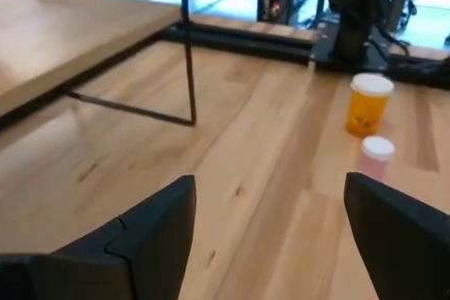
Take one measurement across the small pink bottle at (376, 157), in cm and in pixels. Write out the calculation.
Real size ≈ 2.5 cm
Endpoints: (361, 151), (389, 162)
Size in the image = √((389 − 361)² + (162 − 151)²) = 30 px
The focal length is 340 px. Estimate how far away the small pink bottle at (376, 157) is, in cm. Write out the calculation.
Depth = focal length × real size ÷ size in the image = 340 × 2.5 ÷ 30 = 28.3 cm
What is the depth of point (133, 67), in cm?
56.0
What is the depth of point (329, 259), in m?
0.270
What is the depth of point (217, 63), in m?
0.581
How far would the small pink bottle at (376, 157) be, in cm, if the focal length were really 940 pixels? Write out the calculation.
Depth = focal length × real size ÷ size in the image = 940 × 2.5 ÷ 30 = 78.3 cm
